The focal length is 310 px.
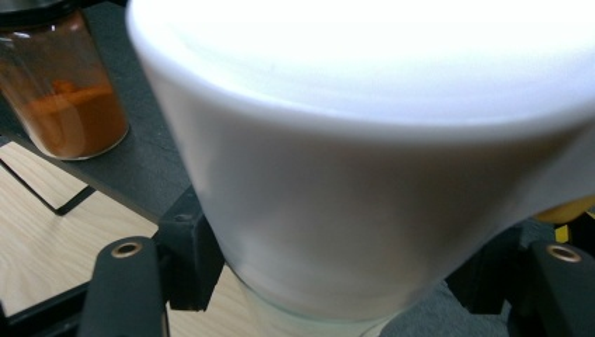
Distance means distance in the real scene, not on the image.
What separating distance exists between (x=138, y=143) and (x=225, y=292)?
23.6 centimetres

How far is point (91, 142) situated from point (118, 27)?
22.0 centimetres

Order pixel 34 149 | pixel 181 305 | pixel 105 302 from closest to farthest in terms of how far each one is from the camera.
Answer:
pixel 105 302, pixel 181 305, pixel 34 149

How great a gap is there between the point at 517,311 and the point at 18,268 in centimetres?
50.2

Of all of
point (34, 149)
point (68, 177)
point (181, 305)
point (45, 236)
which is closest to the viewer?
point (181, 305)

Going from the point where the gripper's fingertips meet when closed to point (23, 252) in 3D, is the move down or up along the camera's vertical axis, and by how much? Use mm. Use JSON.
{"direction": "down", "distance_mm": 100}

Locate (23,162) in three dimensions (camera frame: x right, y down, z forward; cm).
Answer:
(-43.7, -1.0, 48.3)

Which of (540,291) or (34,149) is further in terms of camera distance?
(34,149)

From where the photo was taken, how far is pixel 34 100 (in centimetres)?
18.2

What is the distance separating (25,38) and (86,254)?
0.312m

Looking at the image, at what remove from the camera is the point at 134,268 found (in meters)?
0.060

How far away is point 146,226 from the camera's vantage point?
422mm

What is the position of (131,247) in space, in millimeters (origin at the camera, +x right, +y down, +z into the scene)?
(-37, 18, 68)

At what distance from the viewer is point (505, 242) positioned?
6.9 centimetres

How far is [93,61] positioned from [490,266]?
9.23 inches

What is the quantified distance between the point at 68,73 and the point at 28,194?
1.226ft

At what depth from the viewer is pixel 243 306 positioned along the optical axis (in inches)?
14.70

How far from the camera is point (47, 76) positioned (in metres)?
0.179

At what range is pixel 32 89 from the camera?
179 millimetres

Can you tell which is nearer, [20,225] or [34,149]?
[34,149]

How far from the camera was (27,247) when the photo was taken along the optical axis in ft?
1.275

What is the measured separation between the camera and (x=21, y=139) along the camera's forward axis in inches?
8.83

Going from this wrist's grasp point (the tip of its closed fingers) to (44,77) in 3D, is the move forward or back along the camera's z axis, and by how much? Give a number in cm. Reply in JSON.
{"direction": "forward", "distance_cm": 6.6}

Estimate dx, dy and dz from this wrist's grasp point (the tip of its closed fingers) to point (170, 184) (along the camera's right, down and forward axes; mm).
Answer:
(-94, 5, 93)

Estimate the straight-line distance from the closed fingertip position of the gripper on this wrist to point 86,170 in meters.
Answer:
0.181

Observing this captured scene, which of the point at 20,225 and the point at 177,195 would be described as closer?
the point at 177,195

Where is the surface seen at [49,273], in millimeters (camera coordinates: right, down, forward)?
(-302, 128, 370)
